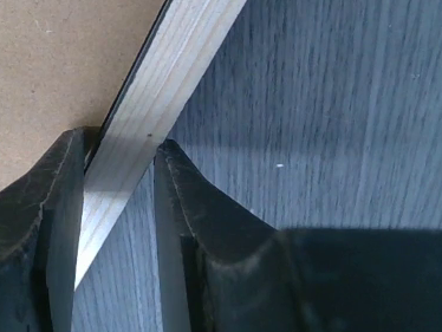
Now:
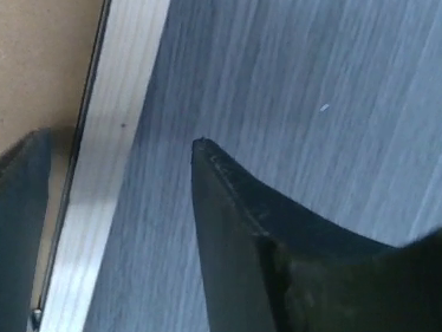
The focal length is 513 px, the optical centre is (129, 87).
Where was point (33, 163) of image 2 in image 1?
on the gripper
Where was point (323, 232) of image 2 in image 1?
on the gripper
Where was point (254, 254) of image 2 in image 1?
on the gripper
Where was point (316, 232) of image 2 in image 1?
on the gripper
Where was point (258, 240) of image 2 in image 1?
on the gripper
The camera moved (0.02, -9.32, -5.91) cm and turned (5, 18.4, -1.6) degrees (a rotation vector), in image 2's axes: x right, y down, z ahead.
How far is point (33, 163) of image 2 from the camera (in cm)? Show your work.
Match in image 1: it moves with the camera, so can't triangulate
Depth by eye: about 12.4 cm
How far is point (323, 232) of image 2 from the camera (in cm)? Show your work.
Match in image 1: it moves with the camera, so can't triangulate
Depth by eye: about 7.7 cm
